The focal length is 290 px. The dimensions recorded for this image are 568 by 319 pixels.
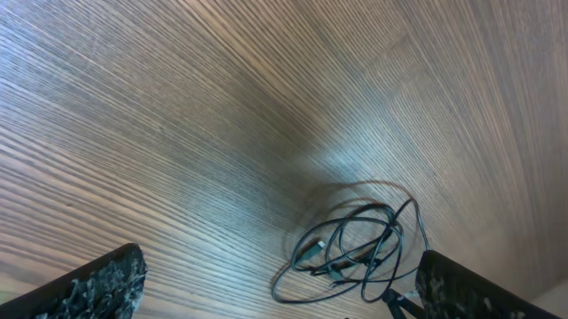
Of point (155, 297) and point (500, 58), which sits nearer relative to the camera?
point (500, 58)

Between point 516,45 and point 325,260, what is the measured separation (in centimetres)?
28.7

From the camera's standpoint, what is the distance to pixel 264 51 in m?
0.188

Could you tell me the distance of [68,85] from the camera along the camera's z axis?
0.166m

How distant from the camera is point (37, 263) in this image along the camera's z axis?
0.232m

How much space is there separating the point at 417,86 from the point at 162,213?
0.237 metres

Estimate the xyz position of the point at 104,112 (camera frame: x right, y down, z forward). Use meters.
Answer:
(-0.114, -0.030, 0.180)

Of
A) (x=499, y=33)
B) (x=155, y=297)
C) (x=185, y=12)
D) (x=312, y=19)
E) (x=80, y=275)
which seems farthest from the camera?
(x=155, y=297)

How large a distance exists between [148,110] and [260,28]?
8.9 cm

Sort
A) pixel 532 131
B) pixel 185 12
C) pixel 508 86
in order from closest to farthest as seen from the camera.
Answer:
1. pixel 185 12
2. pixel 508 86
3. pixel 532 131

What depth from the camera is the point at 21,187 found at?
192mm

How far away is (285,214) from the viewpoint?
283 millimetres

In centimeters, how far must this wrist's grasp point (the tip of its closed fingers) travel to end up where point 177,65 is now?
13.9

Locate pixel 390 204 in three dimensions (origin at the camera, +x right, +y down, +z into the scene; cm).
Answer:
(11.9, 4.9, 32.2)

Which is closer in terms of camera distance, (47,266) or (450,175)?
(47,266)

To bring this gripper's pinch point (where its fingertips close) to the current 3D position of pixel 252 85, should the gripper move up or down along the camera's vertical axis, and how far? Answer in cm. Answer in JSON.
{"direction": "up", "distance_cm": 8.5}

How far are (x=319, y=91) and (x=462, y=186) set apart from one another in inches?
9.55

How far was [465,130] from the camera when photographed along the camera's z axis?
0.288m

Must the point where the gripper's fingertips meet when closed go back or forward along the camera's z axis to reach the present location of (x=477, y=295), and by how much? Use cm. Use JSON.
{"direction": "back", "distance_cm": 2.8}

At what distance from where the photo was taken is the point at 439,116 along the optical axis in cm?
26.7

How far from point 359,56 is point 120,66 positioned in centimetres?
15.8

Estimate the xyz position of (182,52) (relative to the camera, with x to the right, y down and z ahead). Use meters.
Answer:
(-0.062, -0.065, 0.174)

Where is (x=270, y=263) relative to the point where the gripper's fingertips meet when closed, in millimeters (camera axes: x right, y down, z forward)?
(-15, 82, 226)

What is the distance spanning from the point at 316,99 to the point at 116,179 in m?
0.159

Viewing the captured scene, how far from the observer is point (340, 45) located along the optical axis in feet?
0.655

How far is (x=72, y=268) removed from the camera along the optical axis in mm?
244

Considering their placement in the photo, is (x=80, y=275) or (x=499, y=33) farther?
(x=499, y=33)
